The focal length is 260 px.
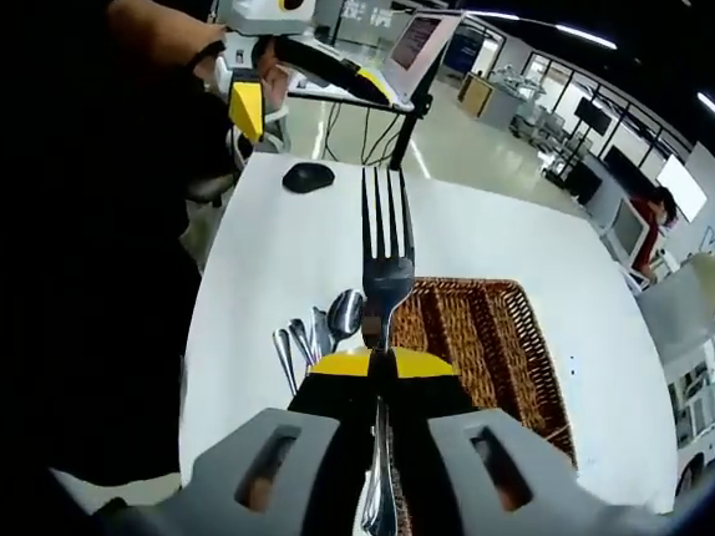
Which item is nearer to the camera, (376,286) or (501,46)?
(376,286)

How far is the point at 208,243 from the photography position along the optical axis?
3.805ft

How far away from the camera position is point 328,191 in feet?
1.593

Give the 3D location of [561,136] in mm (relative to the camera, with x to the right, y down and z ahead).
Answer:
(4147, -2564, 3684)

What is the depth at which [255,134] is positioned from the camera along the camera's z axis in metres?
0.144

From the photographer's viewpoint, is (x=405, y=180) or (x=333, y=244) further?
(x=405, y=180)

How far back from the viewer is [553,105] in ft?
12.159

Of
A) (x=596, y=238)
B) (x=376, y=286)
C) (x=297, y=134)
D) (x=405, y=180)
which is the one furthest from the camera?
(x=297, y=134)

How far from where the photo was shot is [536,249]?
1.771 ft

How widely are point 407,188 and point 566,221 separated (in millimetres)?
641

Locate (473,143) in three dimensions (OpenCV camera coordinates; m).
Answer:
(1.630, -1.717, 3.151)

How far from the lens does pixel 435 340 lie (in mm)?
320

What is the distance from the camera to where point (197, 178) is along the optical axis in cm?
72.5

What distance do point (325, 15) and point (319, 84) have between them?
21.679ft

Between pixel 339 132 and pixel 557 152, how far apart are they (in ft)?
14.286

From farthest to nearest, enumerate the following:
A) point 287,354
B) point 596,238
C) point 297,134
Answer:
point 297,134
point 596,238
point 287,354

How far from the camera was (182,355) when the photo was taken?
26.5cm

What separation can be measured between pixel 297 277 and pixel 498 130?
17.653 feet

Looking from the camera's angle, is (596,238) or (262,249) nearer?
(262,249)

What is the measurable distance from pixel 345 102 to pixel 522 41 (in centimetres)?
683.1

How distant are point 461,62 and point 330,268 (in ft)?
21.620

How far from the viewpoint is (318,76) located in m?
0.224

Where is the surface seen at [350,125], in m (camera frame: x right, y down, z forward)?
(-0.092, -1.506, 2.515)
